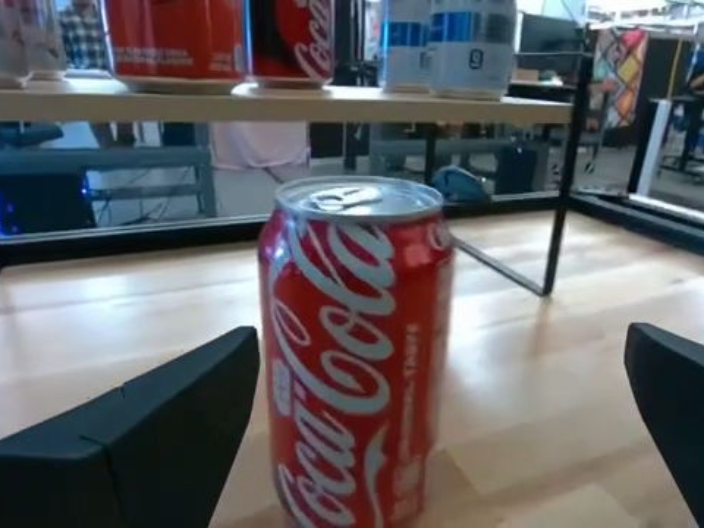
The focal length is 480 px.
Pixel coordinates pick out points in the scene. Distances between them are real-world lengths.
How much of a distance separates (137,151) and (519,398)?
2993 mm

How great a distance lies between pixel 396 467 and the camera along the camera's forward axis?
0.16 metres

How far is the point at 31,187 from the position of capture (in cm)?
254.9

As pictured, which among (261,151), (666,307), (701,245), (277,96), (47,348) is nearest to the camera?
(277,96)

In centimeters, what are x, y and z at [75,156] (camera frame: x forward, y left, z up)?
(265.3, 145.5, 57.1)

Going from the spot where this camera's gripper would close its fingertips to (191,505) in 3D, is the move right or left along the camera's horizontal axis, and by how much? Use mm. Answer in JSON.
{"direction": "left", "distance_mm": 47}

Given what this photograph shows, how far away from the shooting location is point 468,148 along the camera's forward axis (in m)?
3.60

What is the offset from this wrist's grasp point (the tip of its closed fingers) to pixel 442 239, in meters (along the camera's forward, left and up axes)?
(0.035, -0.007, 0.027)

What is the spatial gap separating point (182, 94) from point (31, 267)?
0.885 feet

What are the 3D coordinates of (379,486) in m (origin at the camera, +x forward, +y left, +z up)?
(0.159, -0.009, -0.075)

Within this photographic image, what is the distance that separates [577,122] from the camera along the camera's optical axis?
12.50 inches

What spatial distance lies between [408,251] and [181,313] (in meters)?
0.26

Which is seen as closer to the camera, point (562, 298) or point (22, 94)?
point (22, 94)

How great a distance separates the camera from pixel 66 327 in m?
0.32

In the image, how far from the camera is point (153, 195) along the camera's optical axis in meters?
3.12

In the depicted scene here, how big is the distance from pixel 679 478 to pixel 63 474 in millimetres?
99

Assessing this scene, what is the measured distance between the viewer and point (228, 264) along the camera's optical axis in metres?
0.43

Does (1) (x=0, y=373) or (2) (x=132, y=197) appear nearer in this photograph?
(1) (x=0, y=373)

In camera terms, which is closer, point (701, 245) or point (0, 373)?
point (0, 373)

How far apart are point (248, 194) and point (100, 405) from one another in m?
3.89

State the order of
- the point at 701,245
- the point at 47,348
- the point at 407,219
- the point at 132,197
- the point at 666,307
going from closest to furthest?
the point at 407,219 → the point at 47,348 → the point at 666,307 → the point at 701,245 → the point at 132,197

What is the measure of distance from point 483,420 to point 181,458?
0.625 ft

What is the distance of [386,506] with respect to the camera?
0.17 meters

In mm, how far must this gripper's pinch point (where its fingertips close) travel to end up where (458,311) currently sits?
248

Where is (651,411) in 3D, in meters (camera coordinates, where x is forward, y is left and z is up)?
(0.089, -0.060, -0.030)

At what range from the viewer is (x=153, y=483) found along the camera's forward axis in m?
0.07

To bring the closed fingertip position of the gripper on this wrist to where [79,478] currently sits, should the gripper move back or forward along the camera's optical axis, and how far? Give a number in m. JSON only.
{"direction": "back", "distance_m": 0.049}
